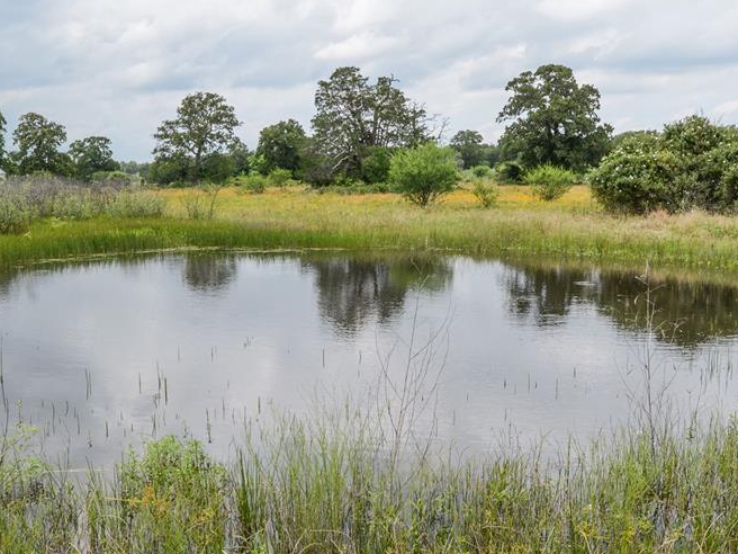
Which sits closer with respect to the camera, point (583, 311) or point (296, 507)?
point (296, 507)

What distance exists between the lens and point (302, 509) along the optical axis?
4626 mm

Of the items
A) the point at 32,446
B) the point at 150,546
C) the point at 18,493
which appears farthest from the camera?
the point at 32,446

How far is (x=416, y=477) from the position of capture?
5593mm

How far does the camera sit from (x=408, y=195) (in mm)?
34698

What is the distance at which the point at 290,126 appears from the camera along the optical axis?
66.6 meters

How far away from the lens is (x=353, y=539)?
4354 millimetres

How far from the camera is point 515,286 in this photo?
1630 centimetres

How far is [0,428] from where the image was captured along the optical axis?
6723mm

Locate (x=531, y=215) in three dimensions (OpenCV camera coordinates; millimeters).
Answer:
(5696, -2136, 26401)

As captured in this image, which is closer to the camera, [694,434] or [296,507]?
[296,507]

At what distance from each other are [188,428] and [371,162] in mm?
46696

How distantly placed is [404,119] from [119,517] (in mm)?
55364

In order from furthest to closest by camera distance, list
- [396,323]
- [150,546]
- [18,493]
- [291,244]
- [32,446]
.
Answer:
[291,244] → [396,323] → [32,446] → [18,493] → [150,546]

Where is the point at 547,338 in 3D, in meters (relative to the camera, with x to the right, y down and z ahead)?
(2.68, 0.93, 11.23)

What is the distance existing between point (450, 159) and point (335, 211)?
719 cm

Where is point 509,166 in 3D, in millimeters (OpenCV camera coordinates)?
(10337, -8171, 55779)

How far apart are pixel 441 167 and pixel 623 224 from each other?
10759mm

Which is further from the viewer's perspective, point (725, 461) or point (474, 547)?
point (725, 461)

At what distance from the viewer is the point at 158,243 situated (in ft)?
73.2

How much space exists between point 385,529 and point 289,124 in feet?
212

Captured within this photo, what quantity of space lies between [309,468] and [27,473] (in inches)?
79.6

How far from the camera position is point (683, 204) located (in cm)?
2672
